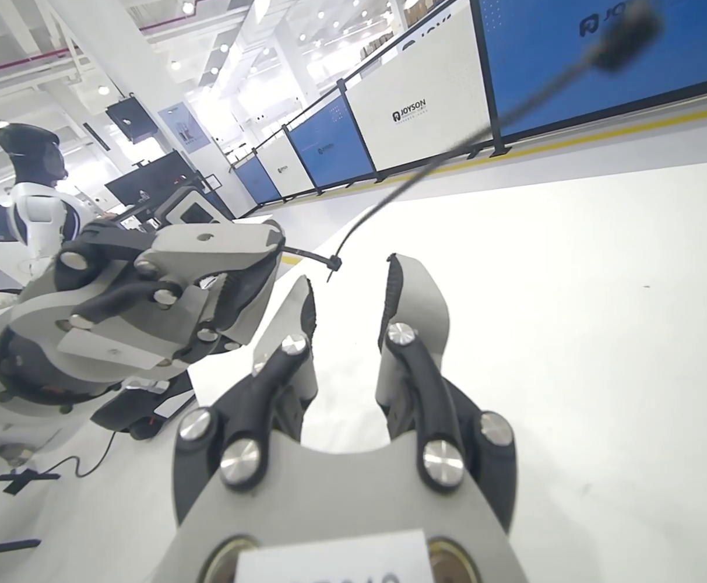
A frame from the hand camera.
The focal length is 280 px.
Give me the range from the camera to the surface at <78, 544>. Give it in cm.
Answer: 123.0 centimeters
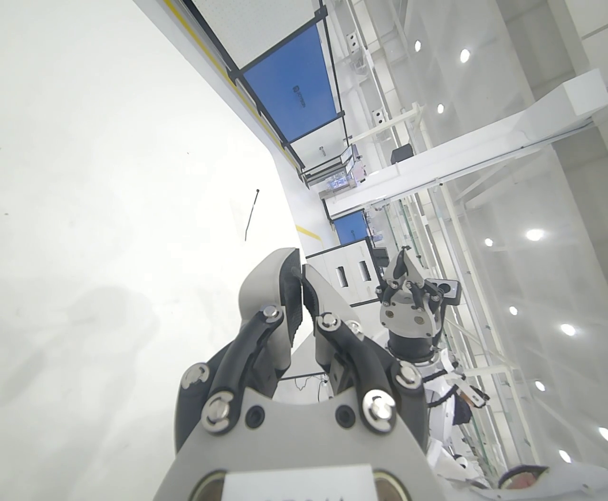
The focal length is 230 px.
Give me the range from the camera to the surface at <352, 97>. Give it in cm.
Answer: 439.1 centimeters
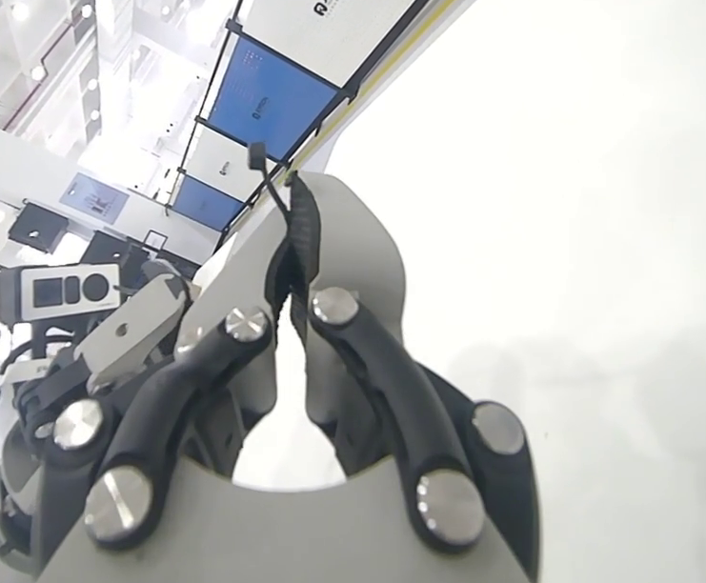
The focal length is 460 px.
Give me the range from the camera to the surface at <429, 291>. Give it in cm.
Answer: 33.4 centimeters
